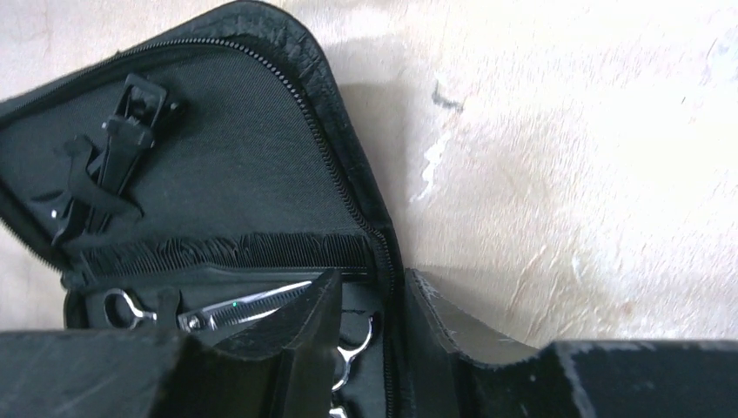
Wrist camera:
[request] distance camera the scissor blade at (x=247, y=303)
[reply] 0.174 m, roughly.
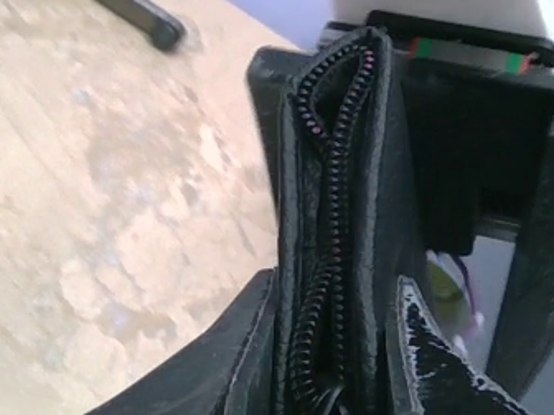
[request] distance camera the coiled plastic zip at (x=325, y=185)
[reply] 0.131 m, roughly.
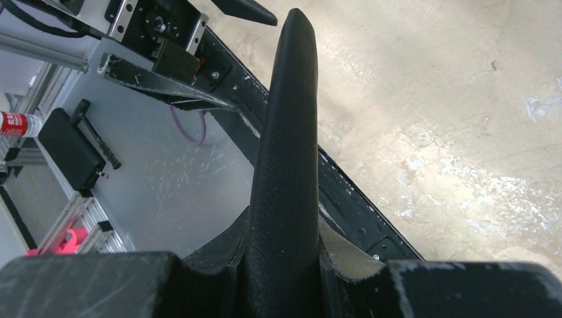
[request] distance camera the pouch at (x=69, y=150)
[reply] 0.718 m, roughly.
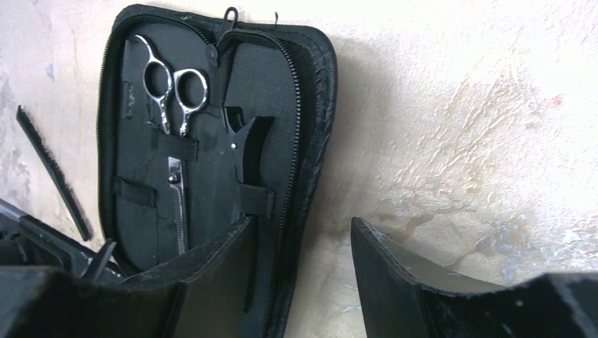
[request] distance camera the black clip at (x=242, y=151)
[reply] 0.162 m, roughly.
